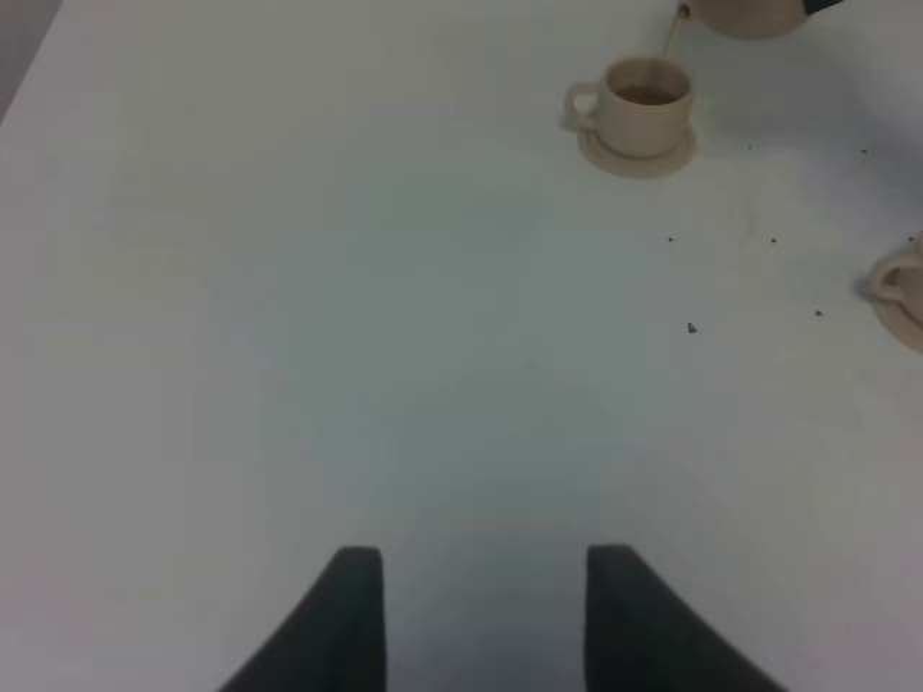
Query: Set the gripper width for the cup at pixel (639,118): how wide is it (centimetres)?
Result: 5.9 centimetres
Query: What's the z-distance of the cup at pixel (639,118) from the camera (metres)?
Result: 0.517 metres
